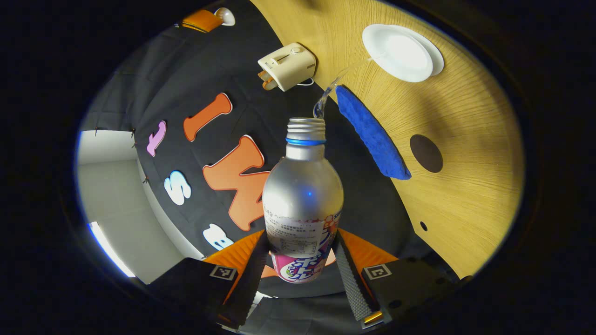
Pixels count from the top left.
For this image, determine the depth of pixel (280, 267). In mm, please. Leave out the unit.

110

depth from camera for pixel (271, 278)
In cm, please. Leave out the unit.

58.6

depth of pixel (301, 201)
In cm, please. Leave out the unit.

8.1

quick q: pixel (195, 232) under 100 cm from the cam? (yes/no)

Yes.

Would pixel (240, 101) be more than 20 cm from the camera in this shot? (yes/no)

Yes.

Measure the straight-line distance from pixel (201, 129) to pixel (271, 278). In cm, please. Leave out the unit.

91.2

